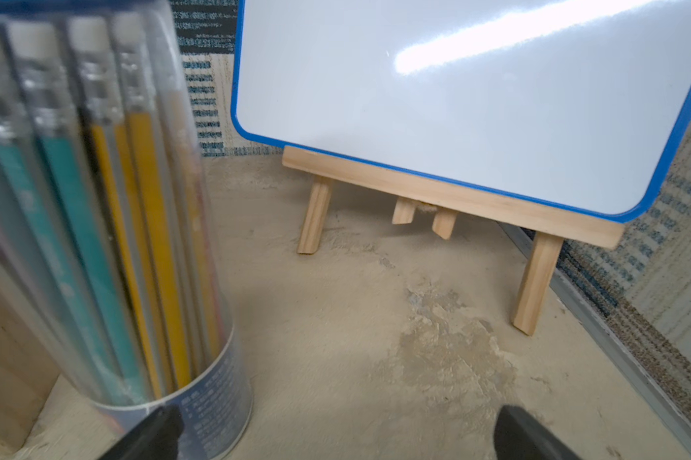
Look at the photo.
To line the gripper up with the easel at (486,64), it should move 3.6 inches to the right and 3.4 inches up.
The remaining forward travel before the fingers are even with the easel is 6.8 inches.
